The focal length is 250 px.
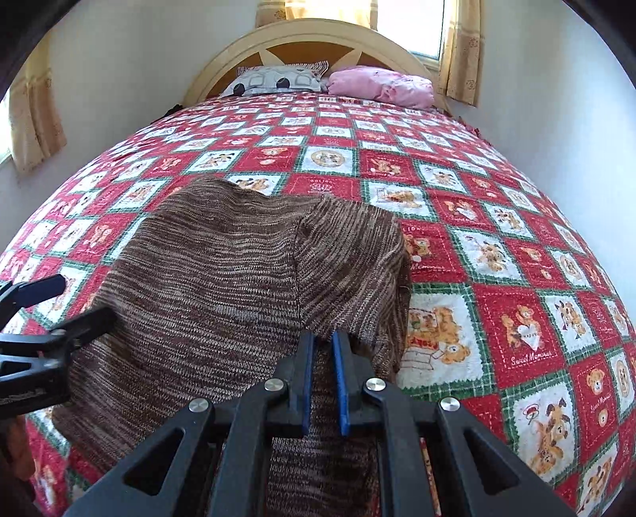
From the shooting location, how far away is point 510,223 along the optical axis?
0.913 ft

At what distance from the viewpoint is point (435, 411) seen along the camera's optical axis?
2.55 inches

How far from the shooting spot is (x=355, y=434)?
0.063 m

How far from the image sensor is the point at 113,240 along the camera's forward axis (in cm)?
21.6

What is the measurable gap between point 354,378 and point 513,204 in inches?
17.67

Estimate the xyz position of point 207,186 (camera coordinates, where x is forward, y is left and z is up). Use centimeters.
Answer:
(19.7, 10.2, 8.0)

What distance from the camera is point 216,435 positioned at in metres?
0.059

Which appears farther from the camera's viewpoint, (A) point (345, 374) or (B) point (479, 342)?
(B) point (479, 342)

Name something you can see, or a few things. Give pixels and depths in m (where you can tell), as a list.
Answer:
- curved wooden headboard [310, 34]
- pink pillow [381, 85]: 0.925 m
- grey patterned pillow [274, 80]: 1.026 m

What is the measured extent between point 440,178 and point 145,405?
448mm

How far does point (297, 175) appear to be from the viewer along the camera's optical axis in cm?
30.8

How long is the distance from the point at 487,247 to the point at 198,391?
0.290 metres

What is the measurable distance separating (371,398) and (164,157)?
518 millimetres

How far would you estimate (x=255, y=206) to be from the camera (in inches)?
7.88

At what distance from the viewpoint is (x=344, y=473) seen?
0.079 metres

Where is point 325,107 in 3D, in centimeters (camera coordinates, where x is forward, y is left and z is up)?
(70.9, -2.0, 57.7)

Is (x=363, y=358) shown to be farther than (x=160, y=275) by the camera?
No

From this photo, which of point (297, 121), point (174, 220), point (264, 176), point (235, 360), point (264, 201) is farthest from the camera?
point (297, 121)
